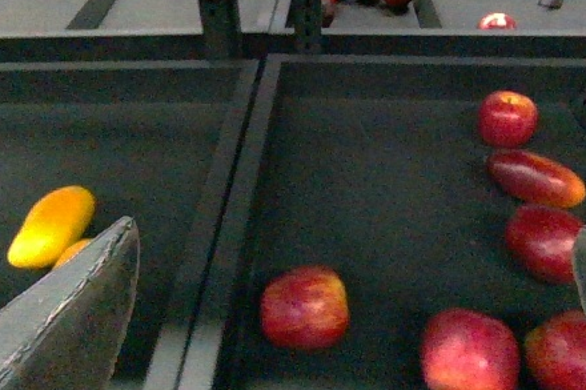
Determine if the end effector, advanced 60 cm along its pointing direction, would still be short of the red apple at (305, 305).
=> No
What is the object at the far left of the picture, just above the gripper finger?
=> It looks like a yellow-orange mango.
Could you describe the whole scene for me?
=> Two dark trays sit side by side, with a yellow-orange fruit in the left one and several red fruits, mostly apples, spread around the right one. Gripper fingers poke in at the left and right edges. Behind the trays there are dark metal supports and a few more red items on a grey surface.
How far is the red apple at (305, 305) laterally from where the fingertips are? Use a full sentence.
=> Measured sideways from the fingers, the position of the red apple at (305, 305) is 1.5 cm to the left.
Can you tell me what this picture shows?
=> It shows pieces of red and yellow fruit lying in dark trays, with parts of a gripper at the edges.
